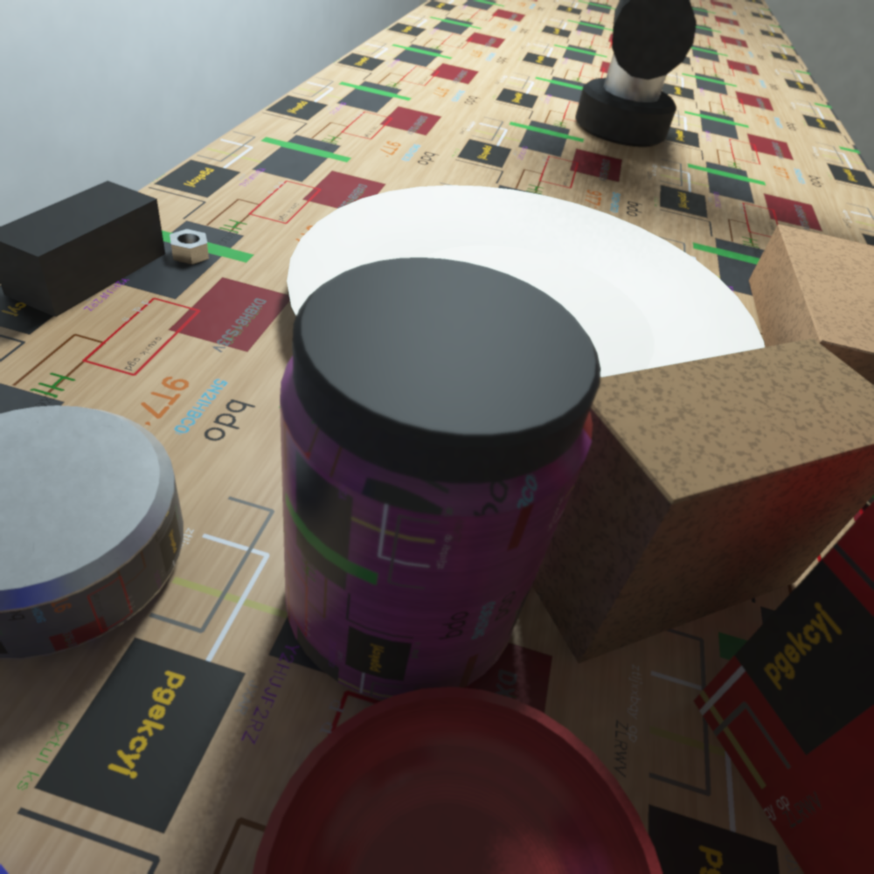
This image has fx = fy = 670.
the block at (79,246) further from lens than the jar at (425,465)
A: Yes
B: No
A
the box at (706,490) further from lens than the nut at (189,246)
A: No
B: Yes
A
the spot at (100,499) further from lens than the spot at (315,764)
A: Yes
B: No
A
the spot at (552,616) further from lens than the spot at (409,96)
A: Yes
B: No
B
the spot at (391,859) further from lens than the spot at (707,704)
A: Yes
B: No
B
